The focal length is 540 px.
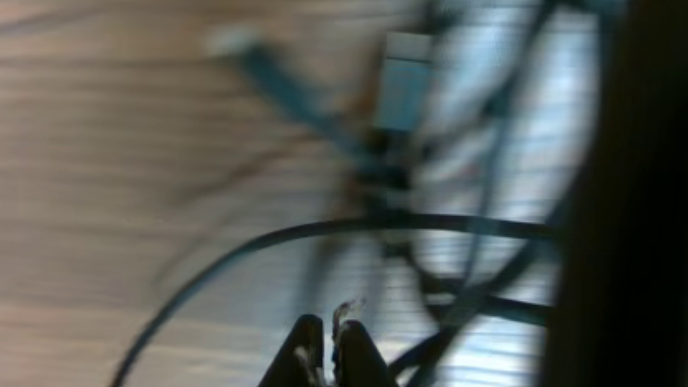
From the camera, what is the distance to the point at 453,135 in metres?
0.187

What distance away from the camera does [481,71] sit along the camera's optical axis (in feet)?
0.584

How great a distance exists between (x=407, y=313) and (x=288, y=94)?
98 mm

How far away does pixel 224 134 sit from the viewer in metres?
0.193

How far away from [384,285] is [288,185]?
5.4cm

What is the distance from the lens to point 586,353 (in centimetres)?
21.7

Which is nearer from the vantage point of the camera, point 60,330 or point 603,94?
point 603,94

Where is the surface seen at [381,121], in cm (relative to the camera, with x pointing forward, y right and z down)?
(18.7, 1.3, -2.6)

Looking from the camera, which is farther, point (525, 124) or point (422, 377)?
point (422, 377)

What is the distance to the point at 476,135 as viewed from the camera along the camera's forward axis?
187mm

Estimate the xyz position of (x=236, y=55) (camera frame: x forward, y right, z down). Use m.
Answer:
(0.182, -0.037, -0.048)

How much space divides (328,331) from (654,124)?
0.143 metres

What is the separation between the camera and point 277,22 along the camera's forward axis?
0.177 m

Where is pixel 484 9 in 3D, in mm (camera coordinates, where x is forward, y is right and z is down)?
(170, 46, -60)

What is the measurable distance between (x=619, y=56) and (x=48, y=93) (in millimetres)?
200

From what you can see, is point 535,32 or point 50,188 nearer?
point 535,32

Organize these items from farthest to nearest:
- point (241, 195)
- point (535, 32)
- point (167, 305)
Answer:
point (167, 305)
point (241, 195)
point (535, 32)

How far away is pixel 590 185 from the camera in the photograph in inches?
7.49

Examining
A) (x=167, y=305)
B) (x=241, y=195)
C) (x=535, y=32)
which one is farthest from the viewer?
(x=167, y=305)

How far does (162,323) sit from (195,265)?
0.107 ft

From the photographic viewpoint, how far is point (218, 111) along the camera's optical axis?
0.190m

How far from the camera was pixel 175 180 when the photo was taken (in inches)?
7.92

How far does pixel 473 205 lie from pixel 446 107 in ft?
0.124
